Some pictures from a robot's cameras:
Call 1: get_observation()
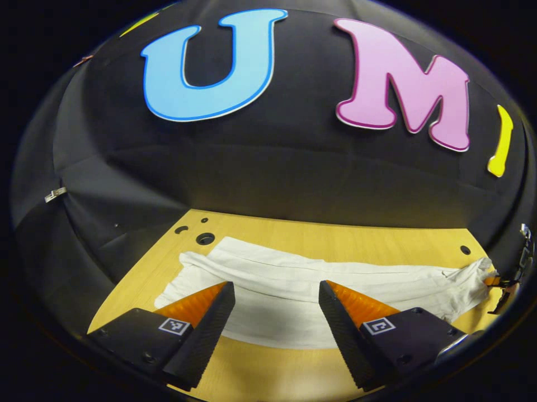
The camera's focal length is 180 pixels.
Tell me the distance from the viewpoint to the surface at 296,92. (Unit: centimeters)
Estimated at 24.9 cm.

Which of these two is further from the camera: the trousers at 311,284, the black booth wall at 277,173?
Farther: the black booth wall

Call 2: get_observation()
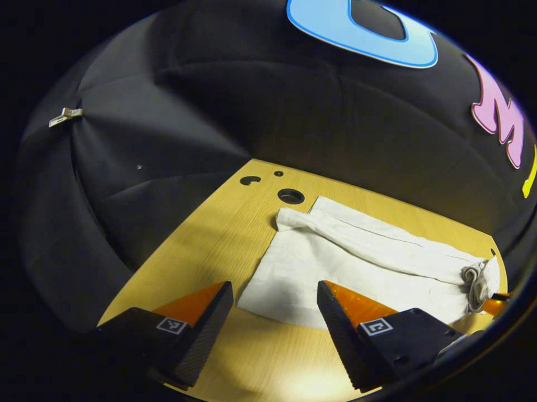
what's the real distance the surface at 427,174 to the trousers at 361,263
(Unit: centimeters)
My estimate is 31.5 cm.

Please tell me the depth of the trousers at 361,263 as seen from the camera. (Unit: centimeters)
The depth is 22.8 cm.

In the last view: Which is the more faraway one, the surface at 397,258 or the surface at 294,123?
The surface at 294,123, by depth.

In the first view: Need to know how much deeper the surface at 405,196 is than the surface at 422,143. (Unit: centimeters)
Close to 10.9 cm.

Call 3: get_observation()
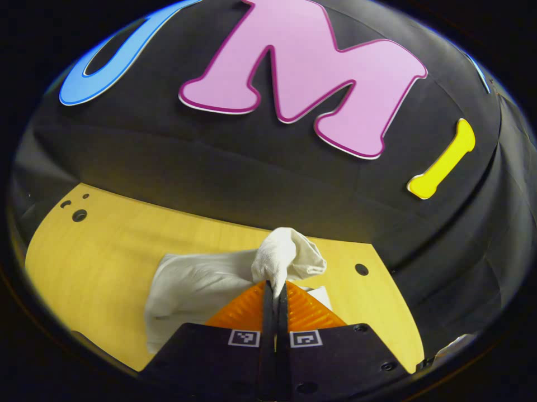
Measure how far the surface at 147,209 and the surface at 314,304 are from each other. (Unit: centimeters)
approx 49.7 cm

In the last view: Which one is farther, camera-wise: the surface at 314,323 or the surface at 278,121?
the surface at 278,121

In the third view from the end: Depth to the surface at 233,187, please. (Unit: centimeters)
Around 45.4 cm.

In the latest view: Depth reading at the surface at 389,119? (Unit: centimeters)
I'd say 21.9 cm.

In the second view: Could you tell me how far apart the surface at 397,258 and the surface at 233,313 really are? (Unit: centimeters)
That's roughly 27.1 cm.

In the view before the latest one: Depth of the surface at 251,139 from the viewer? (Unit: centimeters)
That's 42.2 cm.

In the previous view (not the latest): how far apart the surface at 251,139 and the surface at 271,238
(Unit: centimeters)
Looks like 28.9 cm.

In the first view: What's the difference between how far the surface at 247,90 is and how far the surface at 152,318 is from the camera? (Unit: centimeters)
Around 19.4 cm deeper.

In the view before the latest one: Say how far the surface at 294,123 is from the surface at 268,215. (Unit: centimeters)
About 22.6 cm, straight-line.

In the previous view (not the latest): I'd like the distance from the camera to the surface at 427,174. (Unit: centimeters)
It's roughly 30.1 cm from the lens.

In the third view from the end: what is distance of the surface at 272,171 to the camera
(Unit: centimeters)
It's 38.8 cm away.

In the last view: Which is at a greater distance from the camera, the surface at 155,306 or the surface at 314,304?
Looks like the surface at 155,306.

